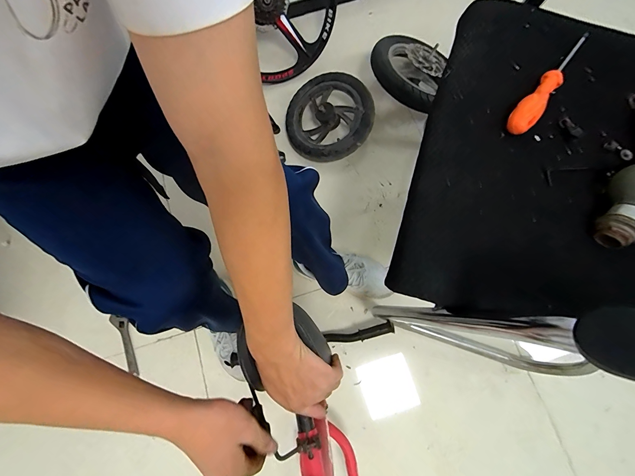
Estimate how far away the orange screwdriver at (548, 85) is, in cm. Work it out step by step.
Opposite edges: (588, 32), (508, 132)
Real size parallel to the image plane ≈ 17.2 cm
Size in the image = √((588 − 508)² + (132 − 32)²) = 128 px
Focal length ≈ 290 px
Depth = focal length × real size ÷ size in the image = 290 × 17.2 ÷ 128 = 39.0 cm
